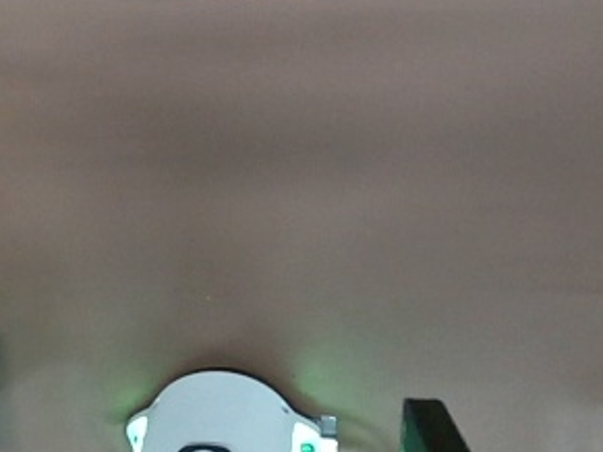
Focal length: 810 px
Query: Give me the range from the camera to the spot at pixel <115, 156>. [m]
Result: Around 0.667 m.
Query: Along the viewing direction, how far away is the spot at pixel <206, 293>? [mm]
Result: Around 729 mm.
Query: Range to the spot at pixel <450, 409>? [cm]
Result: Around 77.8 cm.
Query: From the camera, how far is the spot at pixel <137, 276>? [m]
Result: Around 0.726 m.
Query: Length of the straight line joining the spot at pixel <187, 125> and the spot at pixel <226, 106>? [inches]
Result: Around 1.5 in.
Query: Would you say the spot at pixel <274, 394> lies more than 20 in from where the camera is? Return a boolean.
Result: True
